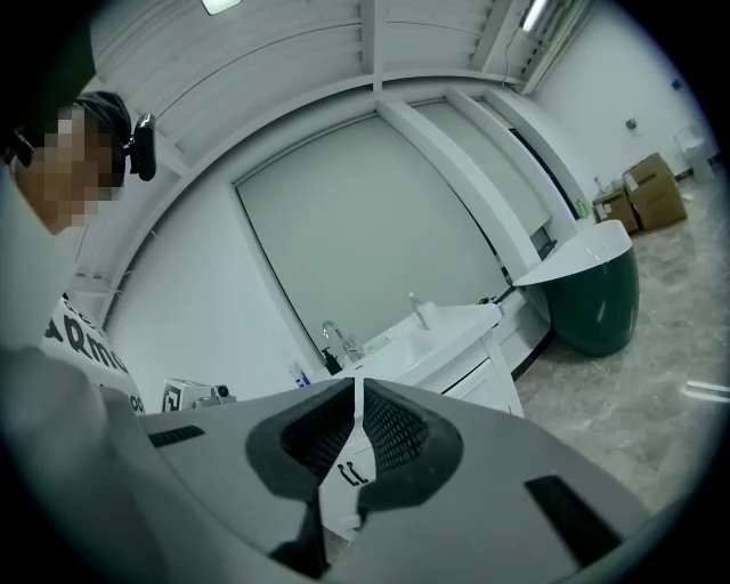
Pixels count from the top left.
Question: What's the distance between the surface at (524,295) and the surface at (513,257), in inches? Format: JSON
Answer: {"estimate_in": 18.5}

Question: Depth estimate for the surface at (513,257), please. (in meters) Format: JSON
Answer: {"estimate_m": 1.042}

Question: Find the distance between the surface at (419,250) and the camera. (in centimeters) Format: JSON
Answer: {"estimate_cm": 118.5}

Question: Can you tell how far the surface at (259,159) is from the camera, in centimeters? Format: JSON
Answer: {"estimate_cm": 120.2}

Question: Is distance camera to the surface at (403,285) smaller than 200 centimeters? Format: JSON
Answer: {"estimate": true}

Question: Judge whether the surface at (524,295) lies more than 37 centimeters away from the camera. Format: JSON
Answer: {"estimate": true}

